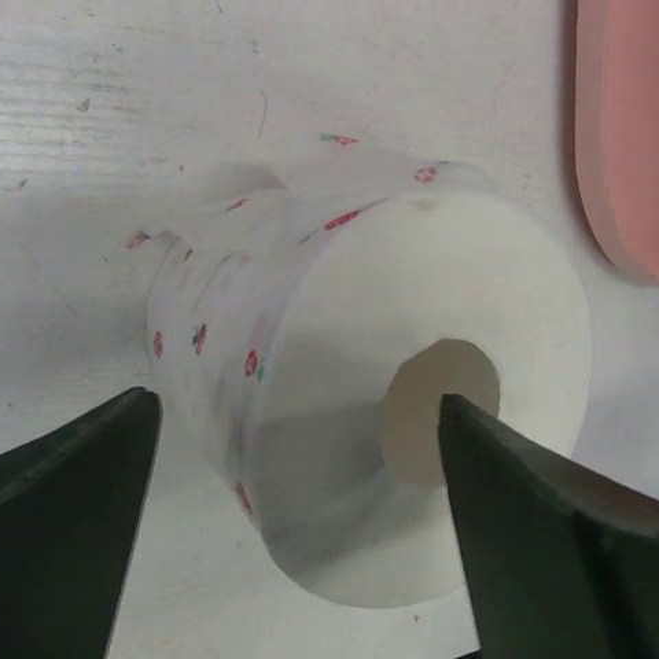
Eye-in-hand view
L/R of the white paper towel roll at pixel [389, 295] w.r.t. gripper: right
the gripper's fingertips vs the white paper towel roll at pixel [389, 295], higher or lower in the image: lower
